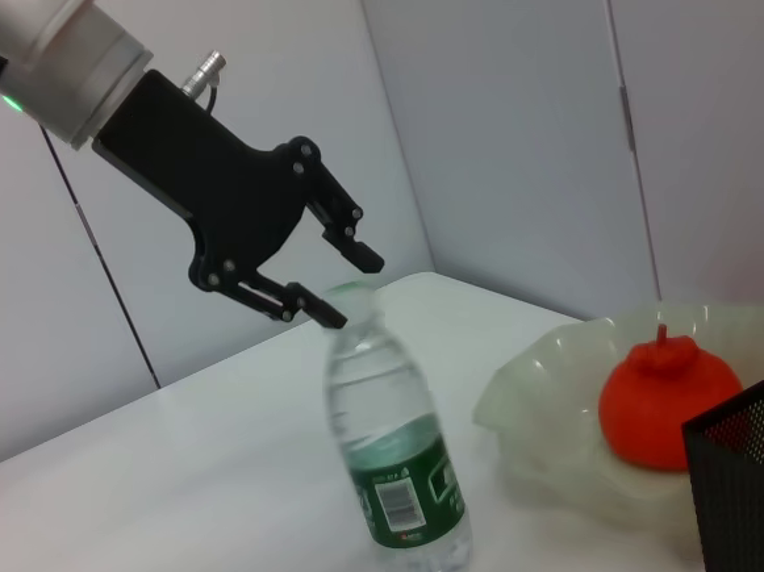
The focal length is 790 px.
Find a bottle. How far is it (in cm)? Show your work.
Position in the image: (383, 417)
Edges: (340, 451), (436, 416)
Size in pixels = √((436 − 340)² + (451 − 416)²) = 102 px
Actual size ≈ 5.7 cm
Distance = focal length × actual size ÷ size in pixels = 790 × 5.7 ÷ 102 = 44.1 cm
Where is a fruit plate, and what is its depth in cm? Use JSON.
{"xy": [537, 401], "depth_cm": 55.6}
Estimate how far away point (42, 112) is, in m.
0.332
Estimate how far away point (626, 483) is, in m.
0.496
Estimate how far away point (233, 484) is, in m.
0.639
